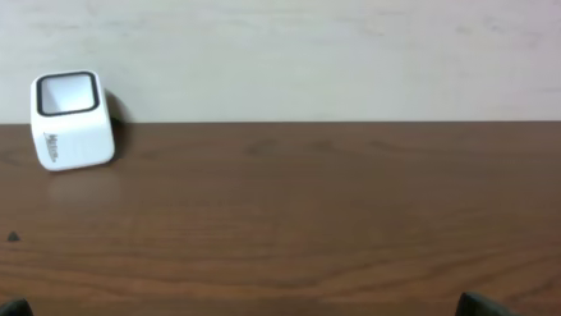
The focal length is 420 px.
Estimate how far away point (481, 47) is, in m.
0.541
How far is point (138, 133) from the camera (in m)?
0.580
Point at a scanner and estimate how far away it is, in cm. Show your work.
Location: (72, 122)
Endpoints: (33, 126), (107, 114)
Span in the image = sqrt((107 - 33)^2 + (126 - 114)^2) = 75 px
Real span ≈ 8.2 cm
Distance from the camera = focal length * real span / span in the image = 420 * 8.2 / 75 = 45.9 cm
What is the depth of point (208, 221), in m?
0.402
